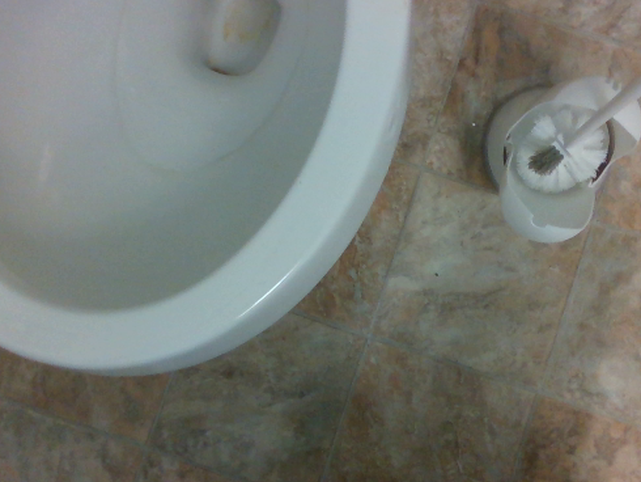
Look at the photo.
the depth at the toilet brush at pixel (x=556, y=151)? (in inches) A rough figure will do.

Measured from the camera, the toilet brush at pixel (x=556, y=151) is 30 inches away.

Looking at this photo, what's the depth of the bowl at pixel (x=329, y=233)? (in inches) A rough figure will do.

From the lens, the bowl at pixel (x=329, y=233) is about 20 inches away.

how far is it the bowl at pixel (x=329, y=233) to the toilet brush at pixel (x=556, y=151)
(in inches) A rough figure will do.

Between the bowl at pixel (x=329, y=233) and the toilet brush at pixel (x=556, y=151), the distance is 14 inches.

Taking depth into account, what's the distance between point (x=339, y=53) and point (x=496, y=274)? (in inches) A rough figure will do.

The 3D distance between point (x=339, y=53) and point (x=496, y=274) comes to 17 inches.

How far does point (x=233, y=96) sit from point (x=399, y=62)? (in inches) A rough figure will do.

Point (x=399, y=62) and point (x=233, y=96) sit about 11 inches from each other.

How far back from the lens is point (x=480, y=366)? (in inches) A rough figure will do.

The camera is separated from point (x=480, y=366) by 34 inches.

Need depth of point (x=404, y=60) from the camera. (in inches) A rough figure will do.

In camera coordinates, point (x=404, y=60) has a depth of 20 inches.

